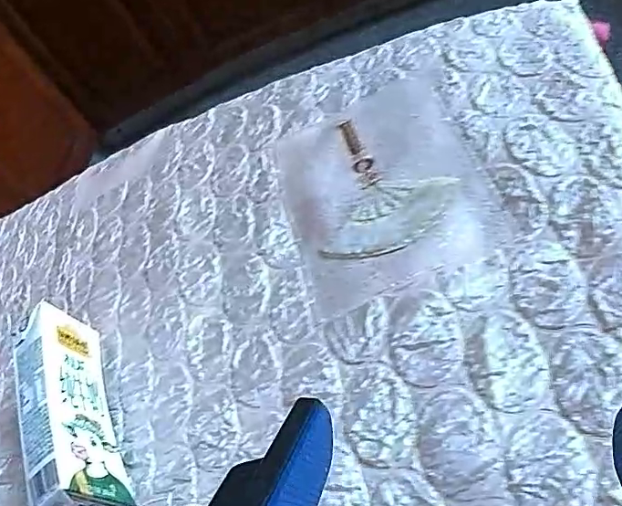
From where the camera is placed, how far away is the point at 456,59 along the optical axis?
0.31 meters

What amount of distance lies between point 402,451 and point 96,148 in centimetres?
158.7

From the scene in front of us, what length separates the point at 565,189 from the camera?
22.9 cm

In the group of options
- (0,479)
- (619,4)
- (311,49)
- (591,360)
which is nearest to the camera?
(591,360)

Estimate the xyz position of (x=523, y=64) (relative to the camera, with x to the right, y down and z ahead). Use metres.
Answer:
(0.113, -0.106, 0.285)

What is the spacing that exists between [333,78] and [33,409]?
0.27 m

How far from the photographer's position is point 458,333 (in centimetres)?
22.0

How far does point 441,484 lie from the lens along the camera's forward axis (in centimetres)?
19.0

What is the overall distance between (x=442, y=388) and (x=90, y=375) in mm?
202

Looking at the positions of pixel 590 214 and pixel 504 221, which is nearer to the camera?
pixel 590 214

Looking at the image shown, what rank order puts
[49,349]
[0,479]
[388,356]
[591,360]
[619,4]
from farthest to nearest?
1. [619,4]
2. [0,479]
3. [49,349]
4. [388,356]
5. [591,360]

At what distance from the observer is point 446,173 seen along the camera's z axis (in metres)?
0.27

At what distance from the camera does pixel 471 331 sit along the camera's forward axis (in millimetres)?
218

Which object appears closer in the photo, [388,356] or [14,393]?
[388,356]

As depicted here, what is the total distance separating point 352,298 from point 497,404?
3.45 inches

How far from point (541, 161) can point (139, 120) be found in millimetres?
1481

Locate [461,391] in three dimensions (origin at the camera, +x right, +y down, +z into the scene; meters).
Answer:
(0.056, 0.053, 0.206)

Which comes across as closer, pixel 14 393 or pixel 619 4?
pixel 14 393

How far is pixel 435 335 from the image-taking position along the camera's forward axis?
22.5 centimetres

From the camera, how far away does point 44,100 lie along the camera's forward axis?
1393 mm

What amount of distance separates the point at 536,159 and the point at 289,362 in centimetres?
14.8

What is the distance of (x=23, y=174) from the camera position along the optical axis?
1280 mm

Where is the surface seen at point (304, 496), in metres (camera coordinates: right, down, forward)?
(-0.003, 0.044, 0.098)
